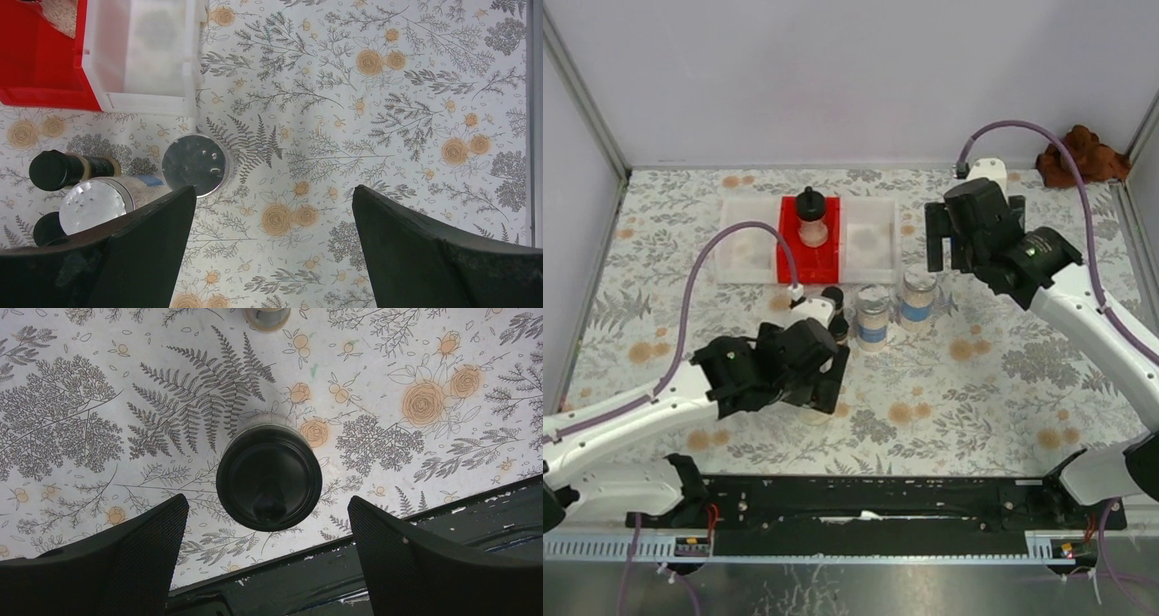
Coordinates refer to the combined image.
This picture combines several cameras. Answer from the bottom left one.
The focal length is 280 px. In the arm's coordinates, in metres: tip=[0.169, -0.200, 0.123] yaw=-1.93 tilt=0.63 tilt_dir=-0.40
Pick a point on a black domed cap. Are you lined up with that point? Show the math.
Black domed cap: at (269, 478)
Going straight down, the gripper lands at: (269, 500)
Offset right in the picture ≈ 0.001 m
Offset up in the picture ≈ 0.010 m
Picture right, in the arm's axes = (cos(yaw), sin(yaw)) = (cos(-1.93), sin(-1.93)) = (-0.352, -0.936)
Picture up, in the arm's axes = (-sin(yaw), cos(yaw)) = (0.936, -0.352)
Move = offset right · picture right + offset up · picture up = 0.001 · (-0.352, -0.936) + 0.010 · (0.936, -0.352) = (0.009, -0.004) m
Goal = tip + move = (0.169, -0.200) + (0.009, -0.004) = (0.178, -0.204) m
Length of the move = √(0.009² + (-0.004)²) = 0.010 m
Lined up (within 0.02 m)? 0.010 < 0.02, so yes
